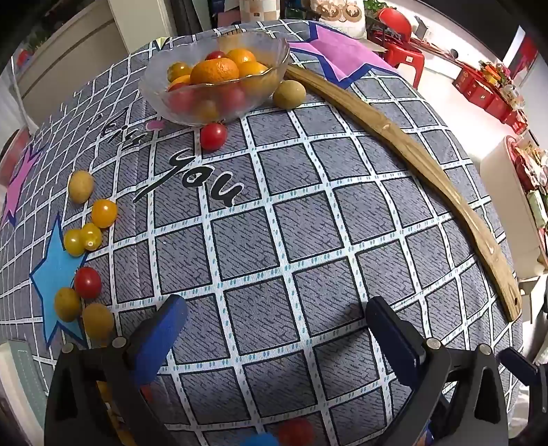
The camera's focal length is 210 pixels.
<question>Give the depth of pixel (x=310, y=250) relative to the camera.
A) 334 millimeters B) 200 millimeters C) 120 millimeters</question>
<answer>C</answer>
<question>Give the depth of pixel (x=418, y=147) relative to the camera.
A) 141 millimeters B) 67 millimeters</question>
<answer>A</answer>
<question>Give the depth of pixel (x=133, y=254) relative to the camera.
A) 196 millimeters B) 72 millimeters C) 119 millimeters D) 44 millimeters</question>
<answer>C</answer>
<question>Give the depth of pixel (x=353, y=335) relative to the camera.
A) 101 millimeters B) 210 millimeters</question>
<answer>A</answer>
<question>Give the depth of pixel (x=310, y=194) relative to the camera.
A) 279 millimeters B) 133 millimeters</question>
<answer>B</answer>
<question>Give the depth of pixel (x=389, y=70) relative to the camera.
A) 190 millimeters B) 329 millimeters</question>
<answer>A</answer>
